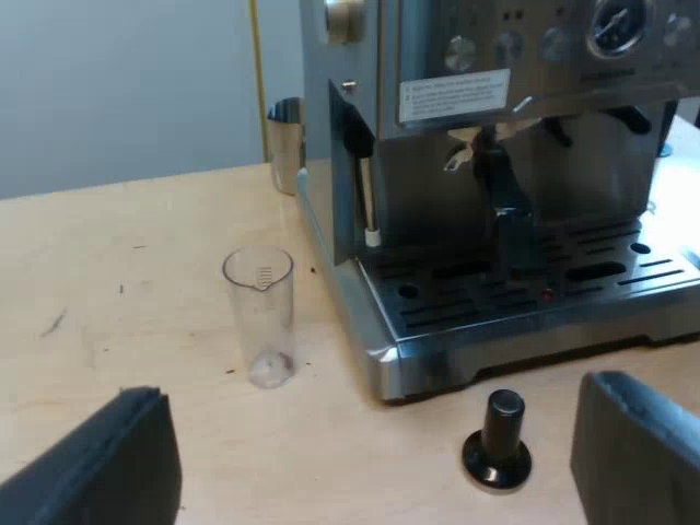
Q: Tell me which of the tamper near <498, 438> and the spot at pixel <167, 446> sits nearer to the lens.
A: Looks like the spot at pixel <167, 446>.
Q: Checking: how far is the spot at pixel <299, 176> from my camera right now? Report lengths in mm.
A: Roughly 703 millimetres.
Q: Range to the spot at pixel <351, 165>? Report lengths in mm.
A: The spot at pixel <351, 165> sits about 533 millimetres away.
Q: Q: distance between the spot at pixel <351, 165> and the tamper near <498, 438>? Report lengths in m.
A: Roughly 0.238 metres in a straight line.
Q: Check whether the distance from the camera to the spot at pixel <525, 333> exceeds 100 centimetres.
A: no
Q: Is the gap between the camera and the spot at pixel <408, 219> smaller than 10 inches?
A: no
